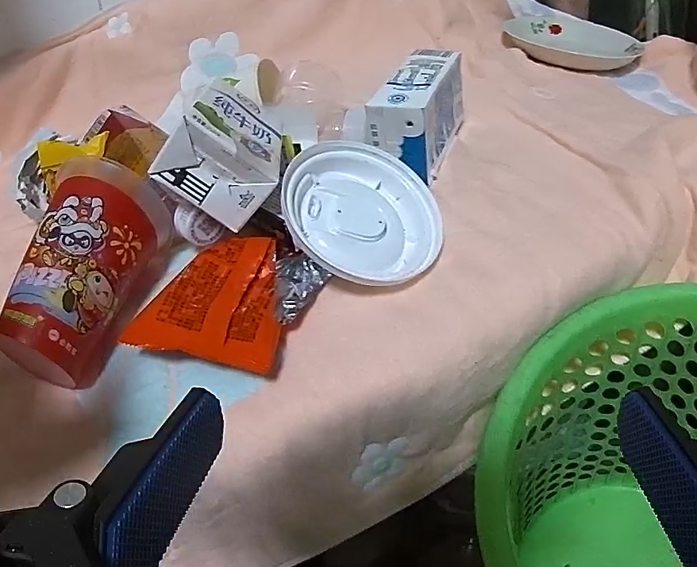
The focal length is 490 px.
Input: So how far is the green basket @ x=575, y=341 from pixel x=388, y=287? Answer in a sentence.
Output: The direct distance between the green basket @ x=575, y=341 and pixel x=388, y=287 works out to 11.7 centimeters.
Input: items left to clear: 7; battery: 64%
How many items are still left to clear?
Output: There are 7 items left to clear.
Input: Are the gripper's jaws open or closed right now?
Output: Open
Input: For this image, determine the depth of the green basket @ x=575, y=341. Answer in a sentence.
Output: The distance between the lens and the green basket @ x=575, y=341 is 26.7 centimeters.
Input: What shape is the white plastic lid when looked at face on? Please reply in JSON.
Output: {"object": "white plastic lid", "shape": "round"}
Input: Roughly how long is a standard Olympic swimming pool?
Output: 50 metres
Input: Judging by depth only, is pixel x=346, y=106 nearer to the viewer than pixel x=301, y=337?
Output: No
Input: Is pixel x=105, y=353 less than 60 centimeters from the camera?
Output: Yes
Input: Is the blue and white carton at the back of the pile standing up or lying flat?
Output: Standing up
